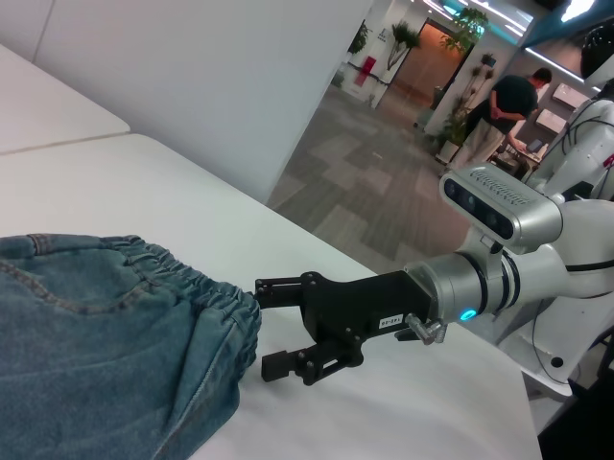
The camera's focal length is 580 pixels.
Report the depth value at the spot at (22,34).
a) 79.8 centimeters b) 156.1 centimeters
a
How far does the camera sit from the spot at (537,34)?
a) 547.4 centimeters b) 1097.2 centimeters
a
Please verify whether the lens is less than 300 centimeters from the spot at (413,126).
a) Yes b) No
b
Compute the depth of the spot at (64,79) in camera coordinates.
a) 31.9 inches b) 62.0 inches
a
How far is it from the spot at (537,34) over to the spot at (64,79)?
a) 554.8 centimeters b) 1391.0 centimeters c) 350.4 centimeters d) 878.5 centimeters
a
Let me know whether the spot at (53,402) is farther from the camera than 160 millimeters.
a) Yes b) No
a
